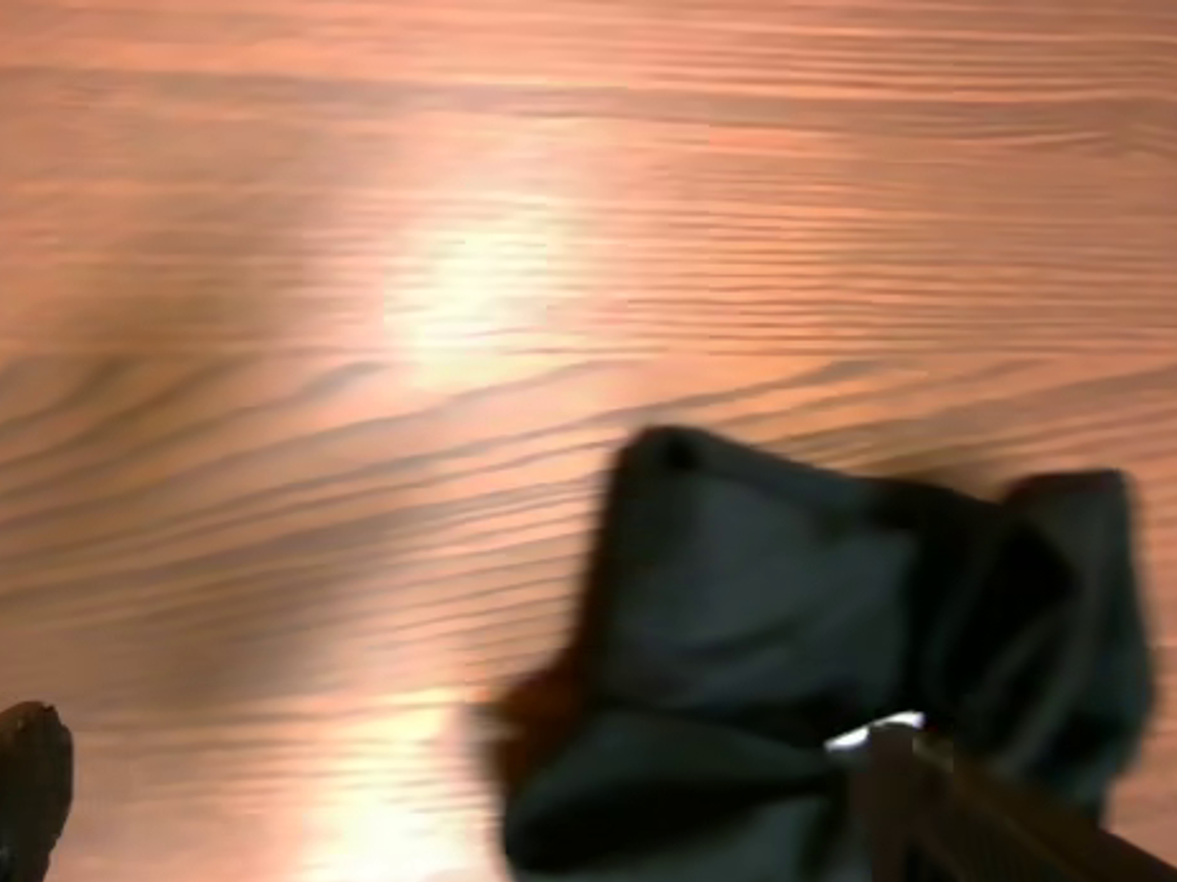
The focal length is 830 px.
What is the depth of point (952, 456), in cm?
32.7
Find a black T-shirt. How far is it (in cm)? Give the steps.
Pixel: (822, 664)
Edges: (545, 671), (1155, 671)
Size in pixels = 1155 − 545 = 610 px
Real size ≈ 20.9 cm
Distance from the camera = focal length × real size ÷ size in pixels = 830 × 20.9 ÷ 610 = 28.4 cm
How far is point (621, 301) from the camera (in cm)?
29.4
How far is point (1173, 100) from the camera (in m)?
0.323
